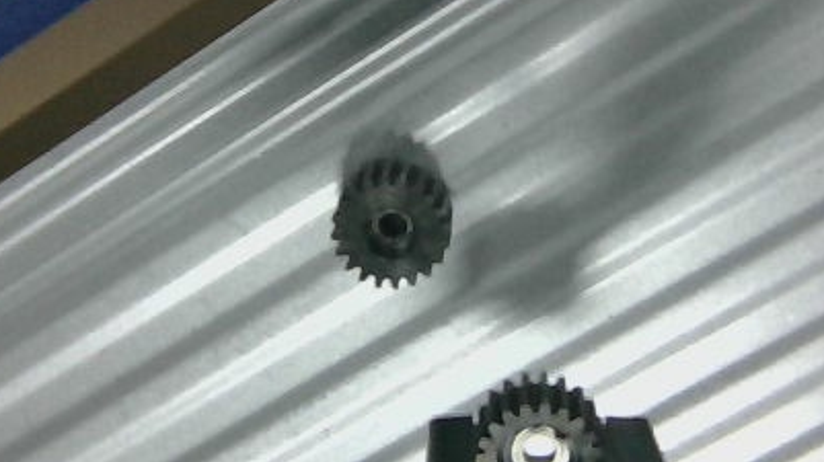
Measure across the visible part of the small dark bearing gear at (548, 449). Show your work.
Physical size: about 1.9 cm
Edges: (479, 449), (598, 449)
Size in the image = 598 - 479 = 119 px
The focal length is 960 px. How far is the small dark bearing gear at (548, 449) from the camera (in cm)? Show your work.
Depth = focal length * physical size / size in the image = 960 * 1.9 / 119 = 15.3 cm
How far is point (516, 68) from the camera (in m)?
0.175
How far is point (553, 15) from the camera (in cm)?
17.3
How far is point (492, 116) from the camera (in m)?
0.177
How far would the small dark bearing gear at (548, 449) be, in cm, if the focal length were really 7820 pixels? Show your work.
Depth = focal length * physical size / size in the image = 7820 * 1.9 / 119 = 124.9 cm
